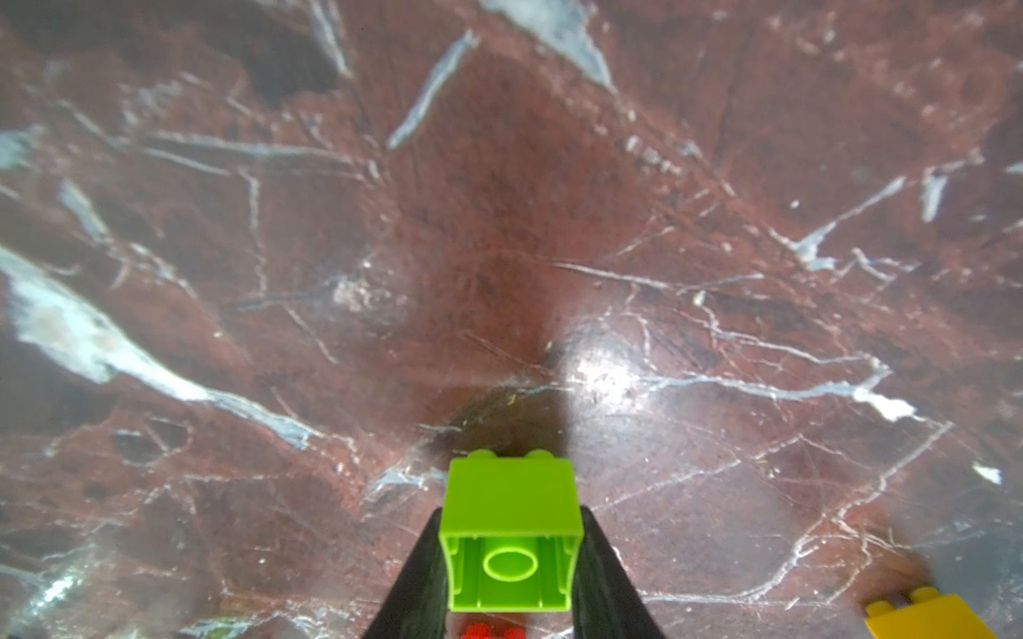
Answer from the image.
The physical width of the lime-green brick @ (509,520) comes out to 3.1 cm.
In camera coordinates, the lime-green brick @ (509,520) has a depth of 7.9 cm.
